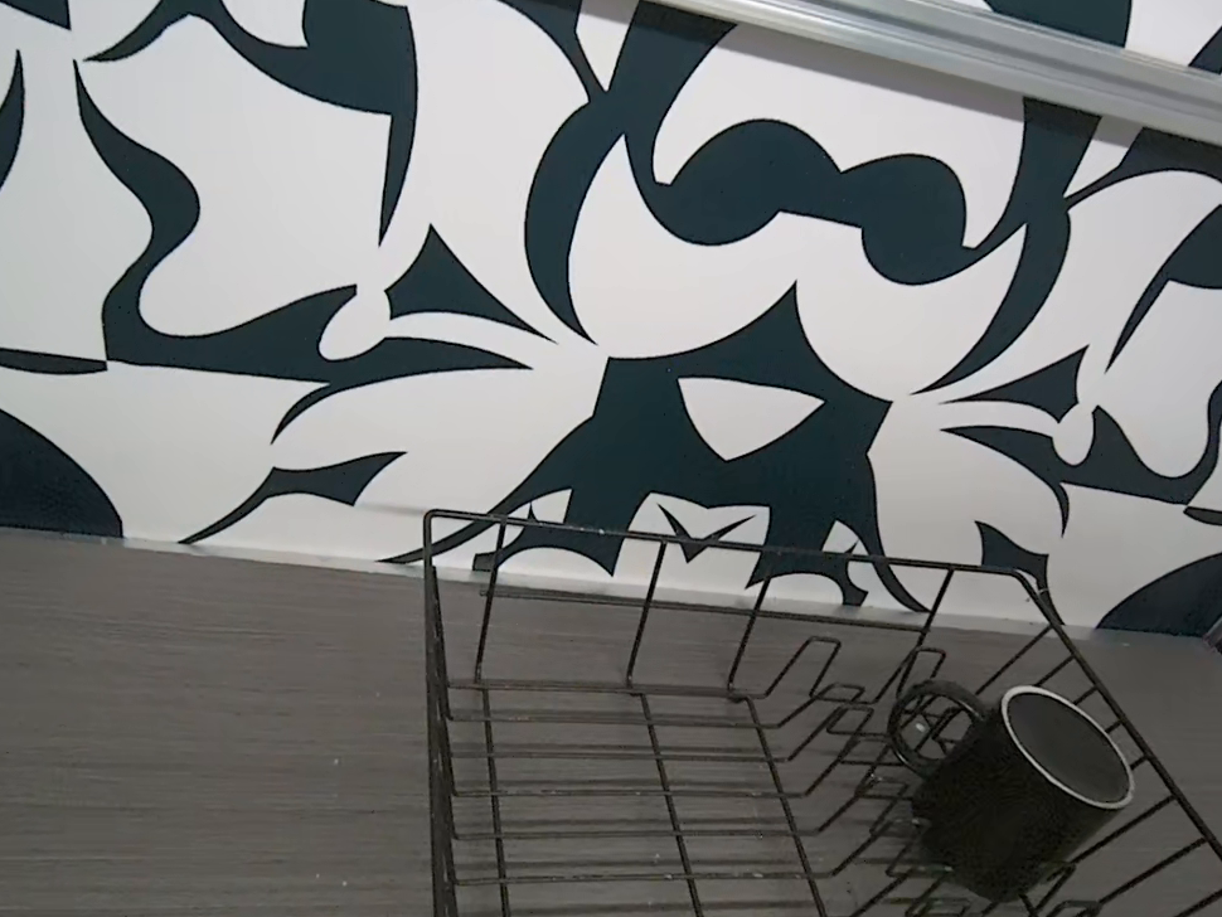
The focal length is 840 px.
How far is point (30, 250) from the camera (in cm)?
47.6
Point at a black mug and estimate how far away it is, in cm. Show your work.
Location: (1026, 787)
Opposite edges: (922, 822), (1075, 704)
Size in the image = √((1075 - 922)² + (822 - 704)²) = 193 px
Actual size ≈ 11.3 cm
Depth = focal length · actual size / size in the image = 840 · 11.3 / 193 = 49.2 cm
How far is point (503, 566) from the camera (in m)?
0.669
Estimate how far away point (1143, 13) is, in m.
0.502
